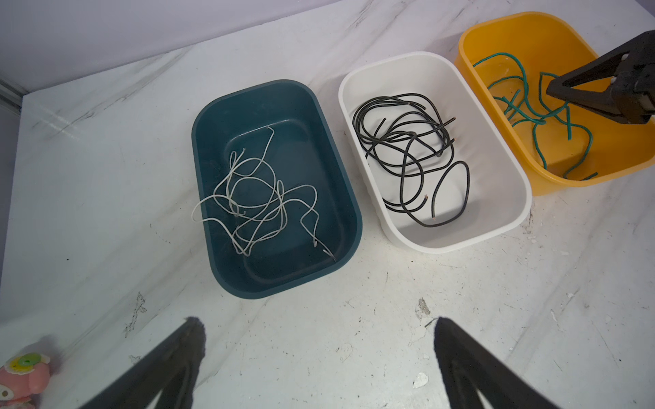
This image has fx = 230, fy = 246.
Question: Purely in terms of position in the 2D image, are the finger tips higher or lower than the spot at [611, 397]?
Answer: higher

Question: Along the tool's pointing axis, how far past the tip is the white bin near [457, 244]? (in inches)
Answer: 5 inches

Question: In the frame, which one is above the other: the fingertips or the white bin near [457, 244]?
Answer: the white bin near [457, 244]

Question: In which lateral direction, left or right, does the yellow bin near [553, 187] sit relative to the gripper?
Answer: right

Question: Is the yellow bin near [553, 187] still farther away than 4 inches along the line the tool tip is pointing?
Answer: yes

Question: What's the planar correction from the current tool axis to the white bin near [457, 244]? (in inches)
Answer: right: 5 inches / down: 2 inches

